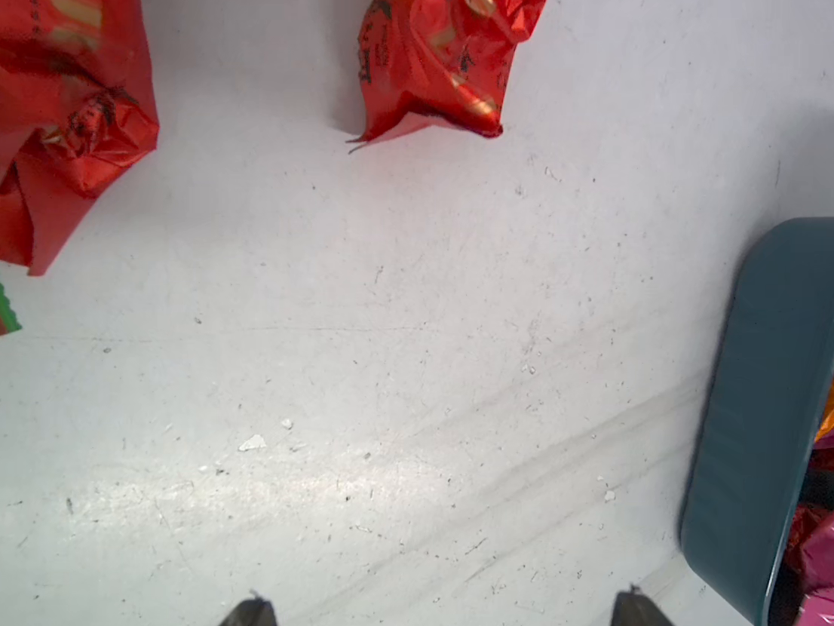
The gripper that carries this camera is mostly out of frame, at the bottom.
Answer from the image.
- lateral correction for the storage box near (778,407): right
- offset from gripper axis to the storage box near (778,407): right: 18.5cm, then down: 6.5cm
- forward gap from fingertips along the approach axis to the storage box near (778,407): 15.3cm
